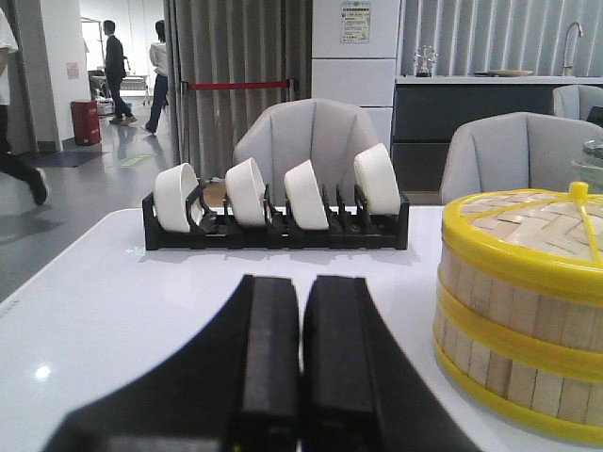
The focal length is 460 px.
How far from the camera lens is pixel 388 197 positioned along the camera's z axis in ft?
2.326

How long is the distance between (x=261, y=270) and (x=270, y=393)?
56.9 cm

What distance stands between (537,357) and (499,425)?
0.215 ft

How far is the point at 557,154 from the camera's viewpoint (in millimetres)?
1084

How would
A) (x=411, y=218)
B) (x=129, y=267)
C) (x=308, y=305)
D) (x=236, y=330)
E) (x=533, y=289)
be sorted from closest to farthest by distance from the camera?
(x=236, y=330) < (x=308, y=305) < (x=533, y=289) < (x=129, y=267) < (x=411, y=218)

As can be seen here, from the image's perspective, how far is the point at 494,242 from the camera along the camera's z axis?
1.191ft

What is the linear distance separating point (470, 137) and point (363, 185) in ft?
1.588

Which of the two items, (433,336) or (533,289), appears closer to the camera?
(533,289)

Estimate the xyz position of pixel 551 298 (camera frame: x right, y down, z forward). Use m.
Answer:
(0.176, 0.066, 0.330)

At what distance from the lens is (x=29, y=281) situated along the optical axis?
60.8 cm

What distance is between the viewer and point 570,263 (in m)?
0.323

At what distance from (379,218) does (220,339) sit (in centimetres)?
66.3

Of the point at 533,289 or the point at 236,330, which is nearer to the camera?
the point at 236,330

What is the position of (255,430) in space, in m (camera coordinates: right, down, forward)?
(-0.007, 0.036, 0.074)

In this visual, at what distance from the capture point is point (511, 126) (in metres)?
1.102

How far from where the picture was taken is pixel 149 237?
0.702 metres

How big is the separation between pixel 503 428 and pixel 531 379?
0.152ft

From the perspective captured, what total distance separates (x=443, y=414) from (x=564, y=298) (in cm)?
30.0

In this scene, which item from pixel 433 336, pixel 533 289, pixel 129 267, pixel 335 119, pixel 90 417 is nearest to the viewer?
pixel 90 417

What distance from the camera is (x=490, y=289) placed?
0.363 meters

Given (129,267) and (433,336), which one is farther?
(129,267)

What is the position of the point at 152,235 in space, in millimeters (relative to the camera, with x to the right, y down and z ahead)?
(-227, 47, 702)

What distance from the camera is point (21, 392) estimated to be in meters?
0.398
